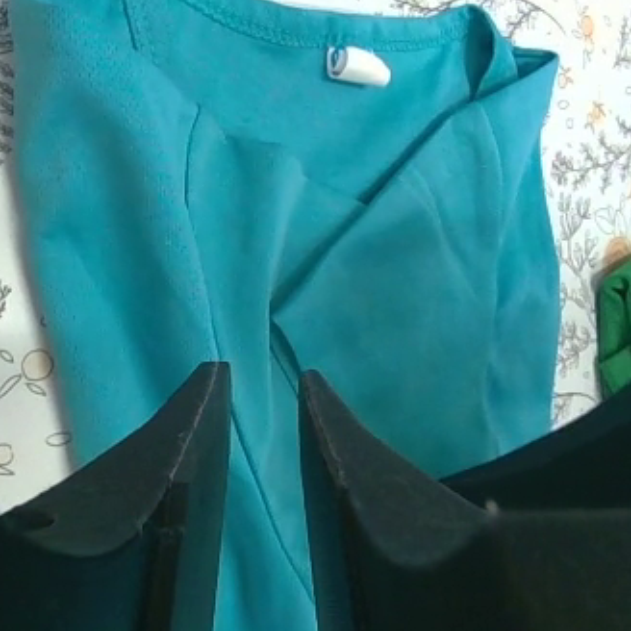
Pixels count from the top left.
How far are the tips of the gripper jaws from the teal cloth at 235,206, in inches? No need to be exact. About 4 in straight-line.
